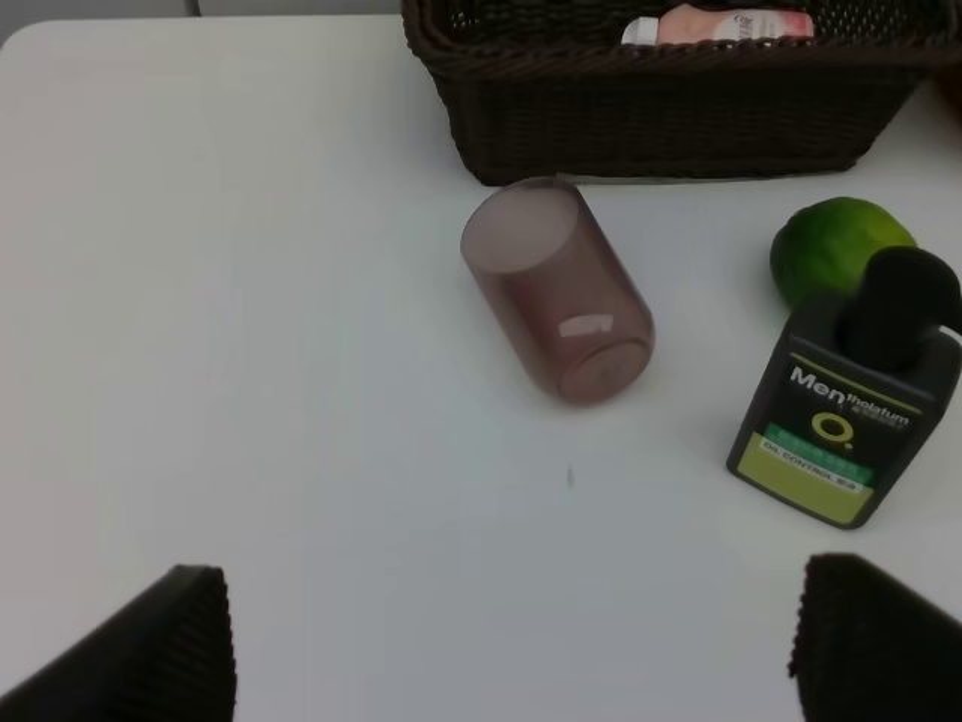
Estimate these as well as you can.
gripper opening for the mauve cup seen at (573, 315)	0.063 m
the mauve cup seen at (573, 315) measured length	0.112 m
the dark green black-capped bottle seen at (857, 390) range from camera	0.334 m
